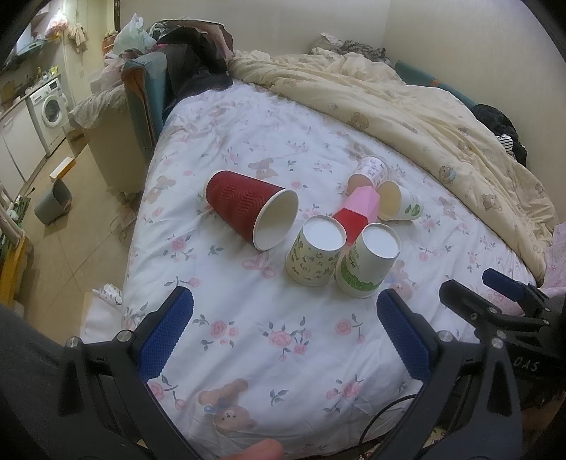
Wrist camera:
the red ribbed cup near (x=247, y=208) → the point at (x=209, y=81) length (metres): 0.822
the pink cup near (x=357, y=210) distance from viewpoint (metres): 0.290
camera depth of the point at (x=197, y=89) (metres): 0.665
the red ribbed cup near (x=247, y=208) distance from viewpoint (metres): 0.256
the floral bed sheet near (x=247, y=339) z-depth (metres): 0.212
the point at (x=100, y=219) distance from lens (metres): 0.828
